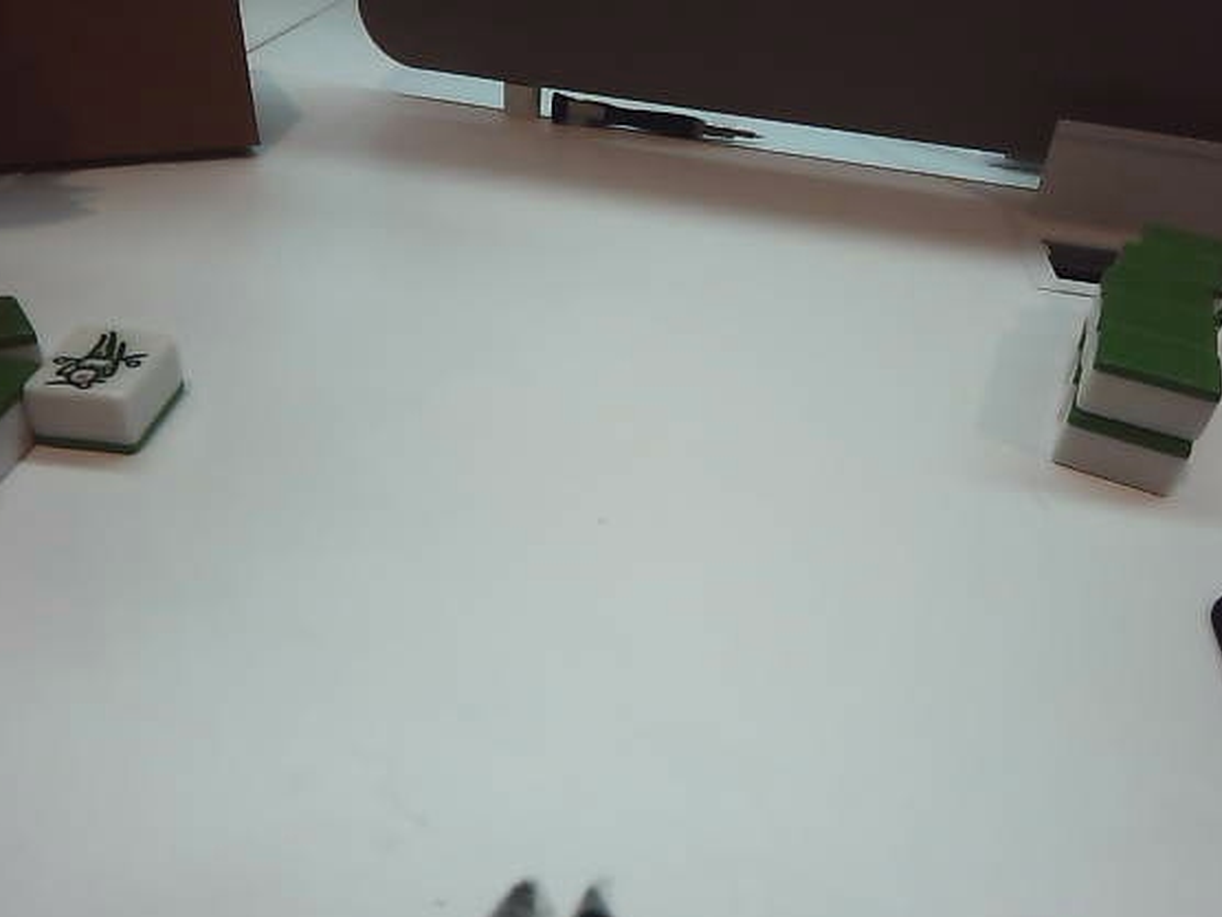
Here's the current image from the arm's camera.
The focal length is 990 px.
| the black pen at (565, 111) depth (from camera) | 64.0 centimetres. |
